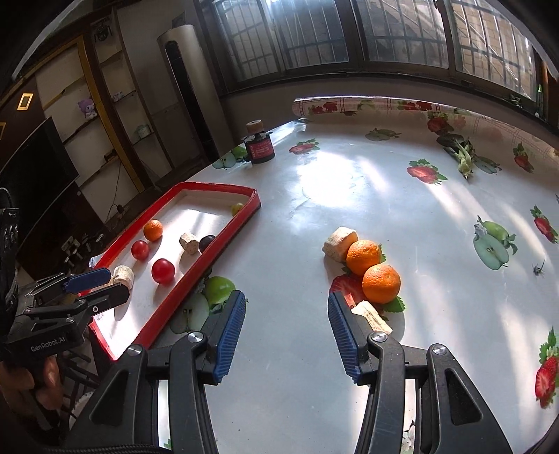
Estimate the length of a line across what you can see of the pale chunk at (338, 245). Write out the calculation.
Physical size: about 3.6 cm
Endpoints: (331, 258), (348, 228)
Size in the image = sqrt((348 - 331)^2 + (258 - 228)^2) = 34 px
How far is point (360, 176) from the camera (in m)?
0.325
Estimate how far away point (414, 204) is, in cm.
25.3
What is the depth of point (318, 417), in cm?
12.2
